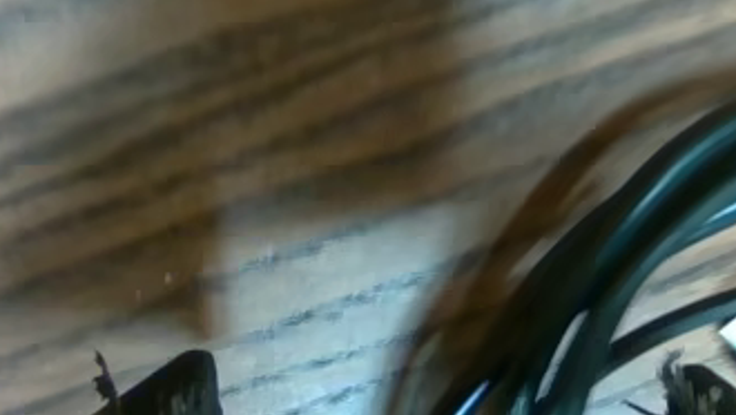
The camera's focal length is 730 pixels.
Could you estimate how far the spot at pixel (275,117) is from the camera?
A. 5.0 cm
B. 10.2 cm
B
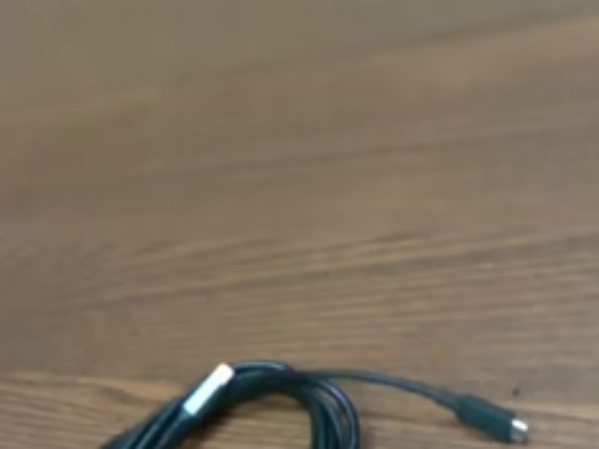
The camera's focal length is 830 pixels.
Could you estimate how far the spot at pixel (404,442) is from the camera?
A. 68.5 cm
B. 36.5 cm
B
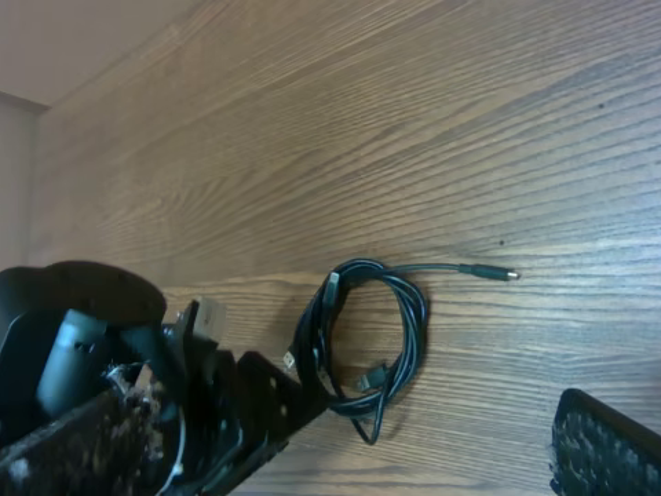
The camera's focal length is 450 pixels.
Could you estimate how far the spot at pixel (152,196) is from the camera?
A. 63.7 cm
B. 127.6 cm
A
